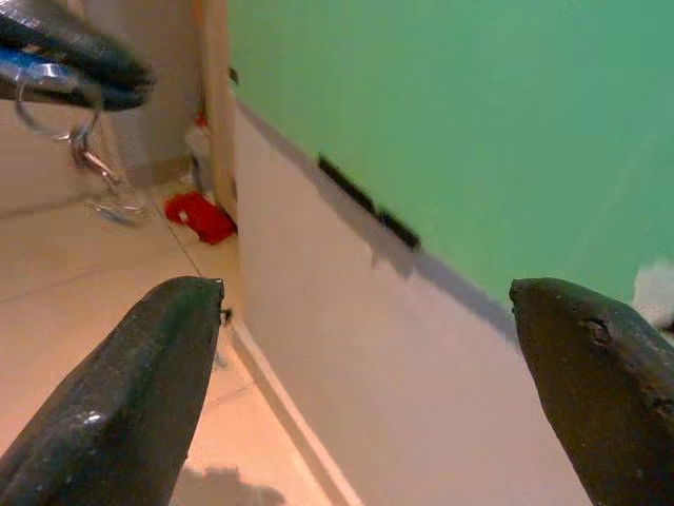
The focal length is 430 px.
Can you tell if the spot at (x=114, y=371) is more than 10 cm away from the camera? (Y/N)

N

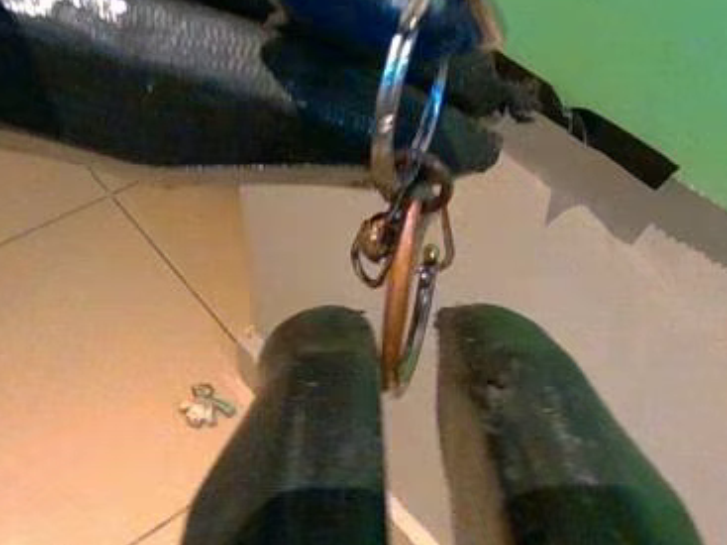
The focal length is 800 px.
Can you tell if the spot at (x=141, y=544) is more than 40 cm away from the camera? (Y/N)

Y

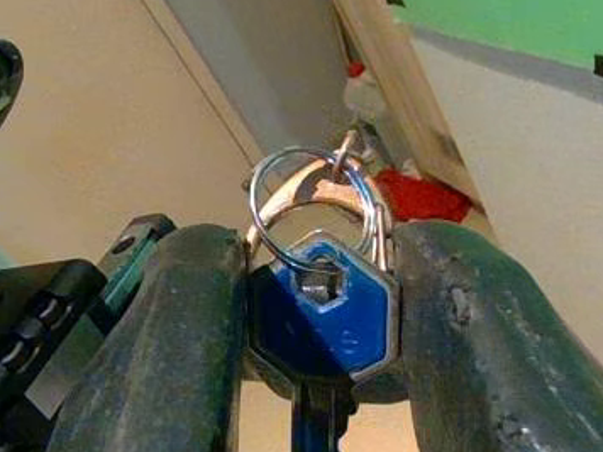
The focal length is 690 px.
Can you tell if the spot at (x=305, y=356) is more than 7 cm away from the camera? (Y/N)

Y

